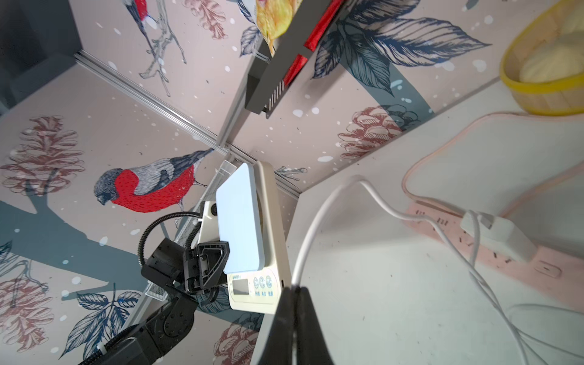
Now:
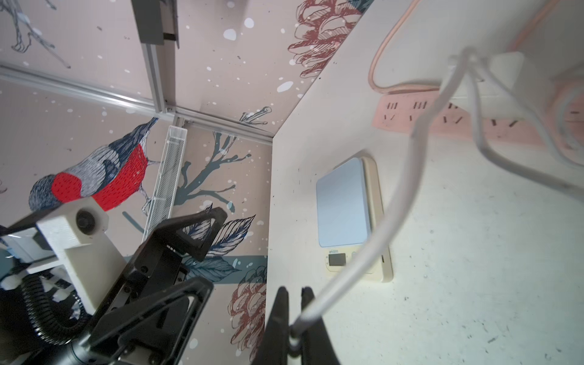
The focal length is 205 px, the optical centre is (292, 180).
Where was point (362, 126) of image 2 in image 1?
[390, 217]
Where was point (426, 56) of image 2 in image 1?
[450, 186]
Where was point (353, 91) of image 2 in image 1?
[386, 187]
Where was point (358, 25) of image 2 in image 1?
[398, 140]
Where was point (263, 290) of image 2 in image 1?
[252, 338]
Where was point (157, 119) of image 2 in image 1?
[213, 149]
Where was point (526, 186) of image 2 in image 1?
[515, 309]
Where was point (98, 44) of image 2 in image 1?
[199, 90]
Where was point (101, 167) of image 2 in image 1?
[157, 174]
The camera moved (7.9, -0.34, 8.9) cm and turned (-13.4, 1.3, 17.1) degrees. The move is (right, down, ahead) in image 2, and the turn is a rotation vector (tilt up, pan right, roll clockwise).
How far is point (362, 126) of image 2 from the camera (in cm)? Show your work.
Match in image 1: (390, 217)
Lens distortion: small
Corrected for the turn = (390, 217) rotated by (13.4, -1.3, -17.1) degrees = (384, 140)
Disparity in x = 384 - 362 = 22 px
Pixels from centre = 384 - 292 = 92 px
Depth = (focal length * move right - pixels from centre * move ahead) / disparity = (205 * 7.9 - 92 * 8.9) / 22 = (1619.5 - 818.8) / 22 = 800.7 / 22 = 36.4 cm
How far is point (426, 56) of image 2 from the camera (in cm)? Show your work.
Match in image 1: (450, 186)
Lens distortion: small, but non-square pixels can throw off triangulation
Estimated depth ~ 27.7 cm
